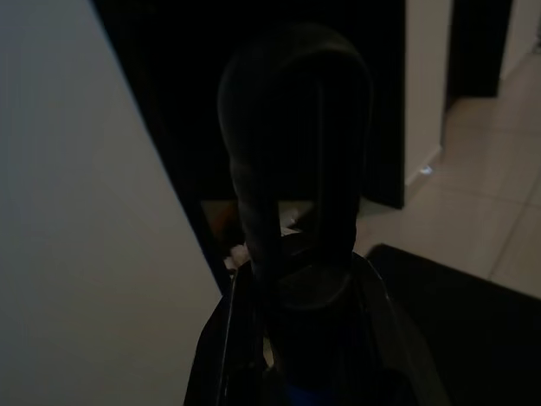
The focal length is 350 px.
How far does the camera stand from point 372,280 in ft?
0.27

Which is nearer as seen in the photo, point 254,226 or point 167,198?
point 254,226

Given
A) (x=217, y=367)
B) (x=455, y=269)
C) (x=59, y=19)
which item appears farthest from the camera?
(x=455, y=269)

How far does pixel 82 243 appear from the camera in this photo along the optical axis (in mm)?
487

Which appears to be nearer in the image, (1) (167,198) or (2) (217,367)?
(2) (217,367)

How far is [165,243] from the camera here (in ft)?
1.90

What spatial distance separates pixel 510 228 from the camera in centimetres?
101.6

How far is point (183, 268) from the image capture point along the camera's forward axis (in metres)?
0.62

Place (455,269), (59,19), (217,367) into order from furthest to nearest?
(455,269), (59,19), (217,367)

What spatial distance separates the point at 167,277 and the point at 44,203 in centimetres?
22.9

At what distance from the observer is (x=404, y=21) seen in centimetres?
92.5

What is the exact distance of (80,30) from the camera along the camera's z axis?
42.7 centimetres

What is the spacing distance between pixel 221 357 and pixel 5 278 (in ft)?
1.61

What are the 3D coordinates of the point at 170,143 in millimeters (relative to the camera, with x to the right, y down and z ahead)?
(-155, -92, 540)

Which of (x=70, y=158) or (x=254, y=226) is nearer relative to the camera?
(x=254, y=226)

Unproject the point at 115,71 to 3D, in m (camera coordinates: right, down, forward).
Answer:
(-0.207, -0.176, 0.466)

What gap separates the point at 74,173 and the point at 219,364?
0.47m

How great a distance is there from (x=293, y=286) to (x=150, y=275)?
544 millimetres

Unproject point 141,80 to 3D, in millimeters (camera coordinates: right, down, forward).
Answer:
(-181, -172, 490)

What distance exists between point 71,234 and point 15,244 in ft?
0.21

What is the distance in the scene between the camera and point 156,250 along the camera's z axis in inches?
22.49

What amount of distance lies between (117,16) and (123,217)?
0.895 ft

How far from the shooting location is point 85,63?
439 mm
